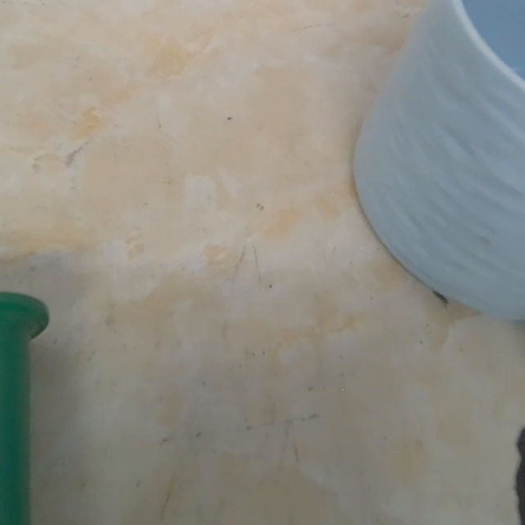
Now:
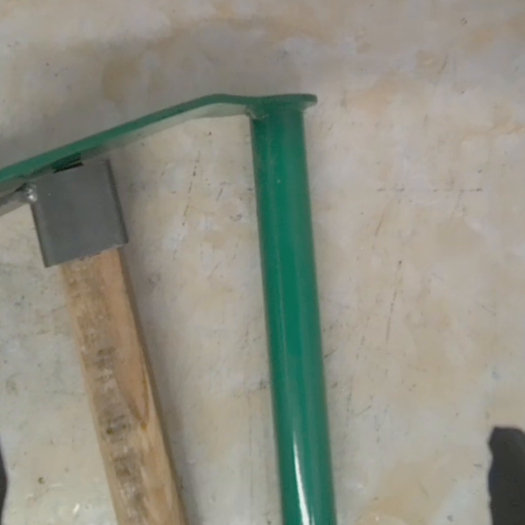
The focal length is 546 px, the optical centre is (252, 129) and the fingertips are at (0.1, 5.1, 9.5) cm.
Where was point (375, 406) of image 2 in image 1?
out of view
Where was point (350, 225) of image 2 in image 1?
[120, 508]
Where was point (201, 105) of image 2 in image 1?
out of view
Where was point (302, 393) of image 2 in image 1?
out of view
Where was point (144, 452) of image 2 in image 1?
out of view
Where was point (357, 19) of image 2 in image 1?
[128, 220]
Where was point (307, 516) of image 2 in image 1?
out of view
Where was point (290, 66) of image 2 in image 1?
[38, 284]
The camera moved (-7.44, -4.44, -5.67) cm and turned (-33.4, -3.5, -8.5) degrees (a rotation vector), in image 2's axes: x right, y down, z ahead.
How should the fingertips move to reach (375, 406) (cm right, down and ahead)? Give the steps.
Same point in image 1: out of view, so can't triangulate
Estimated depth ≈ 22.7 cm
Right of the camera ≈ 5.1 cm
Down from the camera ≈ 10.7 cm
Offset = (right, down, depth) − fingertips = (5.1, 10.7, 22.7) − (0.1, 5.1, 9.5) = (5.0, 5.6, 13.2) cm
Would closing now pinch that exact spot? no
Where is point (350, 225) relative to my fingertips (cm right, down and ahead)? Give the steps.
Same point in image 1: (120, 508)
Lens distortion: small
Without the rotation = (120, 508) rotated by (33.4, 3.5, 8.5) degrees = (152, 125)
Shift in x = 152 − 350 = -198 px
Pixels from centre = 152 − 252 = -100 px
Depth = (focal length × move right − pixels from centre × move ahead) / shift = (546 × (-7.44) − (-100) × (-5.67)) / (-198) = (-4062.24 − 567) / (-198) = -4629.24 / (-198) = 23.4 cm
Right of the camera ≈ 4.2 cm
Down from the camera ≈ 3.8 cm
Offset = (right, down, depth) − fingertips = (4.2, 3.8, 23.4) − (0.1, 5.1, 9.5) = (4.1, -1.3, 13.9) cm
Would closing now pinch that exact spot? no
